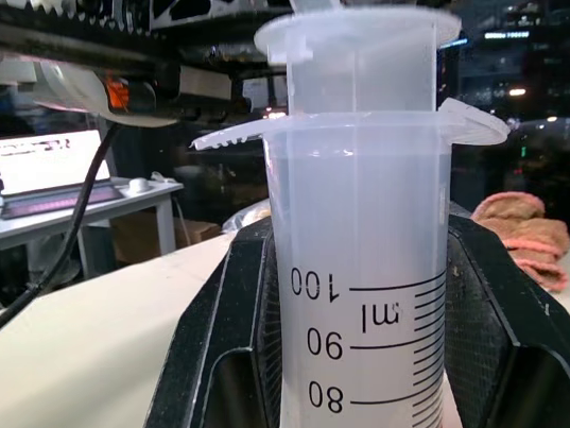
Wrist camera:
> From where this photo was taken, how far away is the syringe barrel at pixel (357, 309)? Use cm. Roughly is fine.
7 centimetres
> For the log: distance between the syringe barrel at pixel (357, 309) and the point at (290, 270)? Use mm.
14 millimetres
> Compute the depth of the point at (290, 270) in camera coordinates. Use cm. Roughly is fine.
7 centimetres
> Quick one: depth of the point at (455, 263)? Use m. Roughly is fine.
0.08 metres
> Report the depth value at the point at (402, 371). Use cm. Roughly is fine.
7 centimetres
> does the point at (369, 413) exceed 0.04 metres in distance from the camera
Yes
